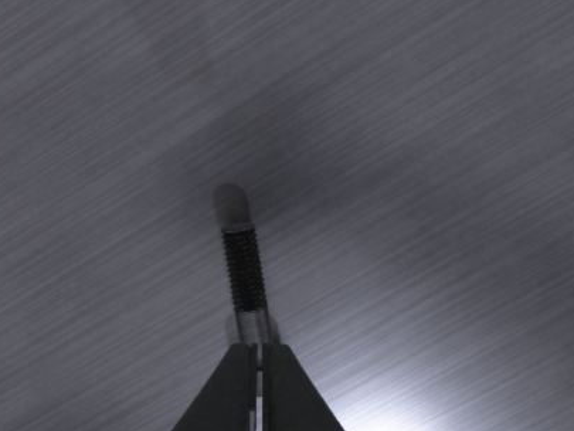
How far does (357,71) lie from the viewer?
0.646 ft

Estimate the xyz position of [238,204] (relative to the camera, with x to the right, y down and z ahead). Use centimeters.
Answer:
(-1.7, -0.4, 20.3)

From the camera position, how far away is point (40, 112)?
0.637 ft

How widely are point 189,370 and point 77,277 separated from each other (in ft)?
0.172

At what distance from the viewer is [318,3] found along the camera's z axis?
19.3 centimetres

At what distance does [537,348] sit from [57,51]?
0.196 metres

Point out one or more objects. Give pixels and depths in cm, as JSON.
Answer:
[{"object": "bolt", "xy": [248, 288], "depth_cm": 19.3}]

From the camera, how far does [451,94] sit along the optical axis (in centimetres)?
20.0

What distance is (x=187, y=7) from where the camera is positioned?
0.191 m

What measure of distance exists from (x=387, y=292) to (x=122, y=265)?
9.4 cm

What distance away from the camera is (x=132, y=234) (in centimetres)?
20.3

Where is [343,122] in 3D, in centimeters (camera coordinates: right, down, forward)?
(1.9, -3.1, 20.0)

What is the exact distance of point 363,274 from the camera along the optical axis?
209 millimetres

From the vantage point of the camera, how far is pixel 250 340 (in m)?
0.196
